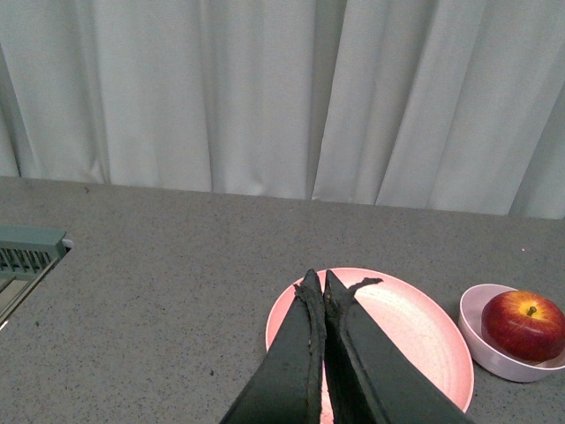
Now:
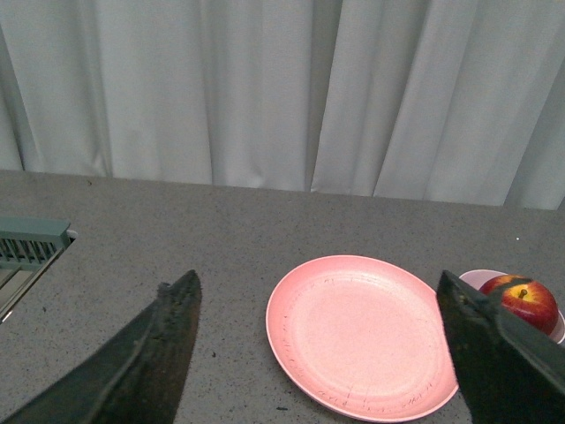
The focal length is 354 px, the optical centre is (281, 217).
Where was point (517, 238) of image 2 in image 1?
[523, 249]
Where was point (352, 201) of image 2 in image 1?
[354, 210]
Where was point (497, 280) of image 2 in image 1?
[504, 296]
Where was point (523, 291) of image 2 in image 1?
[532, 309]
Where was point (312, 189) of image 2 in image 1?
[314, 197]
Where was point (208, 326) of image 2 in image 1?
[206, 342]
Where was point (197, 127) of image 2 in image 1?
[196, 134]
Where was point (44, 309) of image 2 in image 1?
[37, 324]
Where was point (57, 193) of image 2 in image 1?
[54, 200]
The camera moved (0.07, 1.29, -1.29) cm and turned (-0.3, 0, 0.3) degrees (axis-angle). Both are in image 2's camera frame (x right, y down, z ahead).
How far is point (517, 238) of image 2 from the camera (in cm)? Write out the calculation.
Same point in image 1: (523, 249)
Lens distortion: small
Without the rotation = (523, 249) rotated by (0.3, 0, -0.3) degrees = (523, 246)
Shift in y = 246 − 238 = 8 px, too small to triangulate
Depth by eye ≈ 61.9 cm
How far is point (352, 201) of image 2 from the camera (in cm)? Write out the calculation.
Same point in image 1: (354, 210)
Lens distortion: small
Without the rotation = (354, 210) rotated by (0.3, 0, -0.3) degrees = (354, 208)
Shift in y = 208 − 201 = 7 px, too small to triangulate
Depth by eye ≈ 69.1 cm
